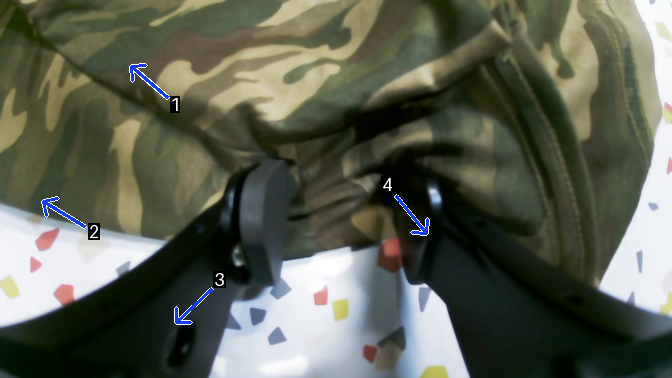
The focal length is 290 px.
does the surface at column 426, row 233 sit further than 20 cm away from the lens No.
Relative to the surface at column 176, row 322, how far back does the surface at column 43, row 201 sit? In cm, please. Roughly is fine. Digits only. 5
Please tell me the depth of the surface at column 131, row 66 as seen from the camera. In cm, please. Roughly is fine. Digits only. 10
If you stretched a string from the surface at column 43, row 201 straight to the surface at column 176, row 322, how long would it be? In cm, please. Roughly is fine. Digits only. 9
